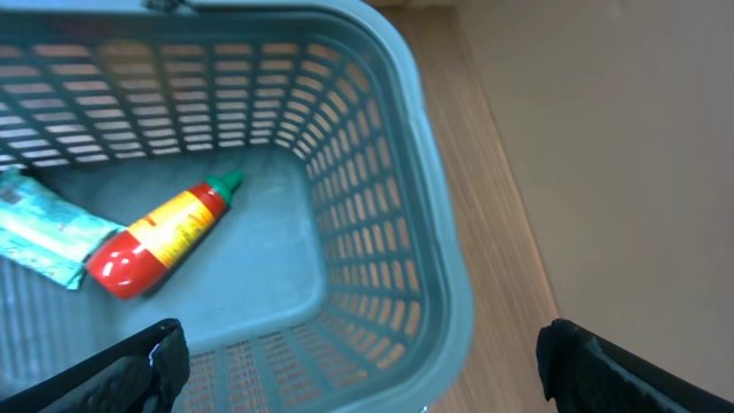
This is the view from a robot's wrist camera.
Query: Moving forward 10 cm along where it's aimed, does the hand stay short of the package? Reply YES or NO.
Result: YES
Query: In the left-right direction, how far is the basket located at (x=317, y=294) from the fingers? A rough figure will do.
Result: 6 cm to the left
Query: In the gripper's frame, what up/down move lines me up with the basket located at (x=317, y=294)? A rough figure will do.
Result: 24 cm down
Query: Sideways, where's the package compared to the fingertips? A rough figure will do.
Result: 31 cm to the left
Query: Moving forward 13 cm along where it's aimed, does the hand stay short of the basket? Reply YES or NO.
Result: YES
